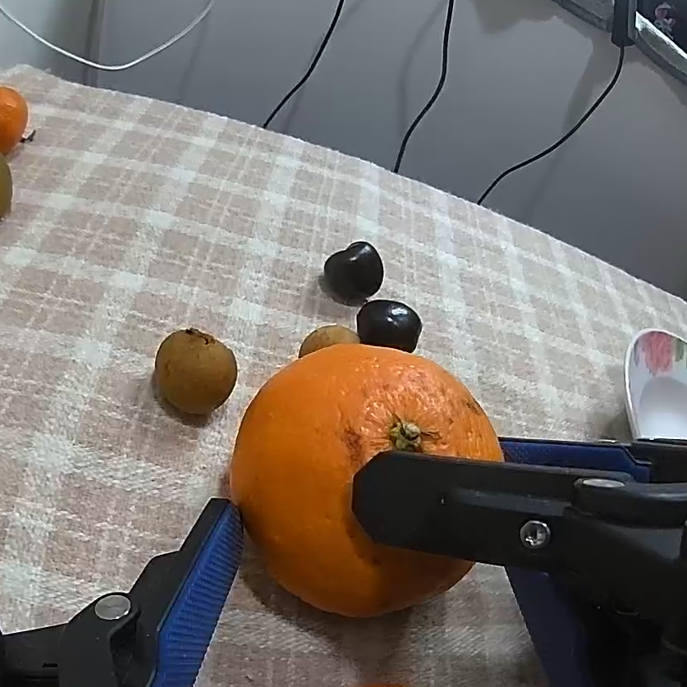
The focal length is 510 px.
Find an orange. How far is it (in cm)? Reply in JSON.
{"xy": [340, 405], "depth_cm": 11.5}
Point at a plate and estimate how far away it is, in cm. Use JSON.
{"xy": [677, 387], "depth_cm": 27.2}
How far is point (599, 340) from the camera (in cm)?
29.5
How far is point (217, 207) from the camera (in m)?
0.220
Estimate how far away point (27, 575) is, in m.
0.103
